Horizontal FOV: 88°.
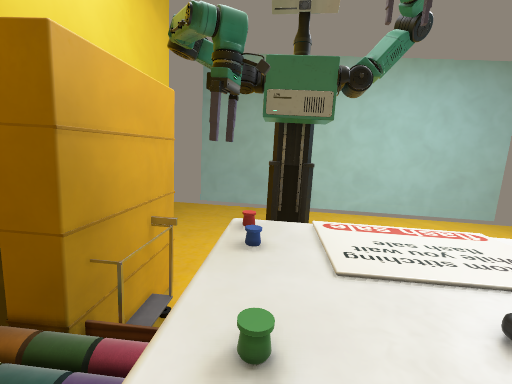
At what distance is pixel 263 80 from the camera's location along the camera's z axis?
92.3cm

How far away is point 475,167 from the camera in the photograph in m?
4.13

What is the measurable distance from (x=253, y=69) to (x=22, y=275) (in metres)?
1.03

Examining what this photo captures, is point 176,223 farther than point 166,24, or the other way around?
point 166,24

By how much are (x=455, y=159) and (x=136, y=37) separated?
460.7cm

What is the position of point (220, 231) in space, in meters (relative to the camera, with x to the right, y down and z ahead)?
(-0.395, 0.439, 2.942)

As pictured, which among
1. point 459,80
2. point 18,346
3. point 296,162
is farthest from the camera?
point 459,80

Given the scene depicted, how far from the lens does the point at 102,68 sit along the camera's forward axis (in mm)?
951

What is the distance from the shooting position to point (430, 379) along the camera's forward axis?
225mm

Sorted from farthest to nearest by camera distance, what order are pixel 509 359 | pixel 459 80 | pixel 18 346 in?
1. pixel 459 80
2. pixel 18 346
3. pixel 509 359

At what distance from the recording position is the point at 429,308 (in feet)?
1.09

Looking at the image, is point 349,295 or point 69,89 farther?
point 69,89

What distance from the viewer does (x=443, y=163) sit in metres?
4.17

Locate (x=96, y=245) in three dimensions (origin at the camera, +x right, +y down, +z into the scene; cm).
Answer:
(-59.4, 19.9, 98.5)

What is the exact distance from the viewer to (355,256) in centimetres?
46.6

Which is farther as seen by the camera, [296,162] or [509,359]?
[296,162]

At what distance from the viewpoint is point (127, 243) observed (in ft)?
3.92

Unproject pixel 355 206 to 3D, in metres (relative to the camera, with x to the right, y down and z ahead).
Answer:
(1.649, 0.240, 4.384)

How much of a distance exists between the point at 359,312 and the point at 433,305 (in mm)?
107

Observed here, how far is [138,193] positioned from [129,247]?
0.25 meters

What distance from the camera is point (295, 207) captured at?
3.795ft

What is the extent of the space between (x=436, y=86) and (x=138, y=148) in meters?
4.51

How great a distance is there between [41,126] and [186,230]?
222.9 cm
